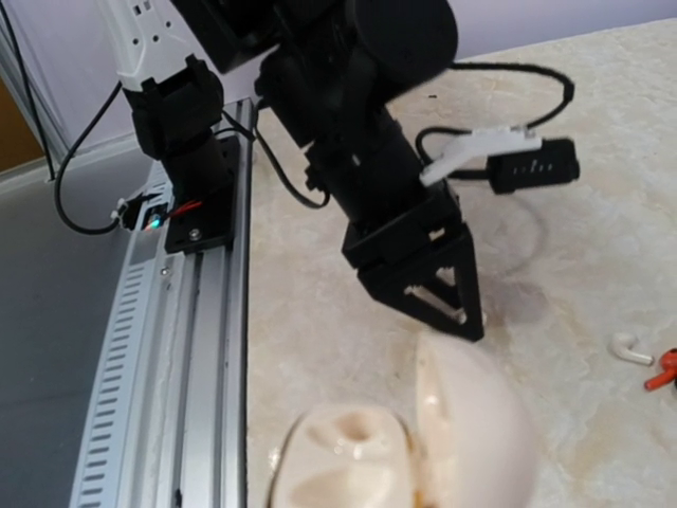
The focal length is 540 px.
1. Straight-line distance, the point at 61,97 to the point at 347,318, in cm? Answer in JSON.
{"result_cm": 57.4}
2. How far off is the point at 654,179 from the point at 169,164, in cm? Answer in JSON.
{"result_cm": 46.2}
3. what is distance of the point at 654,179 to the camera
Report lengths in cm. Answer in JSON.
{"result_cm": 43.6}
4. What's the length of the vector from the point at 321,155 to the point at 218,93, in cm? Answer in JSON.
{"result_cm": 24.7}
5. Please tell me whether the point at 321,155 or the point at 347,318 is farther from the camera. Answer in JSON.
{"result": "point at 347,318"}
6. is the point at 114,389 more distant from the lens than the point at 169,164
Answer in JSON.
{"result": false}
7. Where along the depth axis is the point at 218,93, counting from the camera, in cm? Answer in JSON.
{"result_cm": 49.7}
